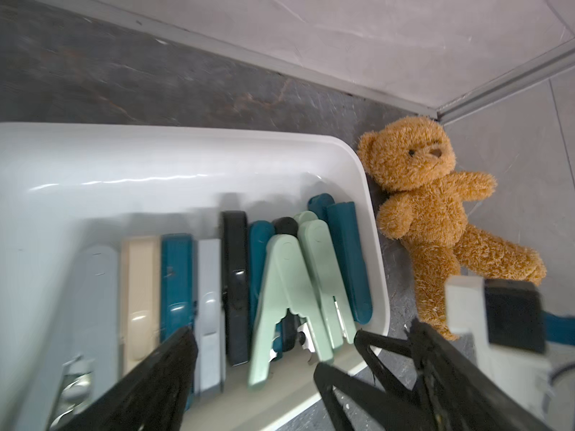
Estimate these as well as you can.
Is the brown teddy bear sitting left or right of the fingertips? Looks like right.
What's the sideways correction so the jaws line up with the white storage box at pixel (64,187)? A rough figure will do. Roughly 207 millimetres left.
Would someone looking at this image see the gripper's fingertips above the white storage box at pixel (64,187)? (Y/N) N.
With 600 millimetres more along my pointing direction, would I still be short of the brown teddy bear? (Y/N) N
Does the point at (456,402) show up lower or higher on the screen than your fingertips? In the picture, the point at (456,402) appears lower than the fingertips.
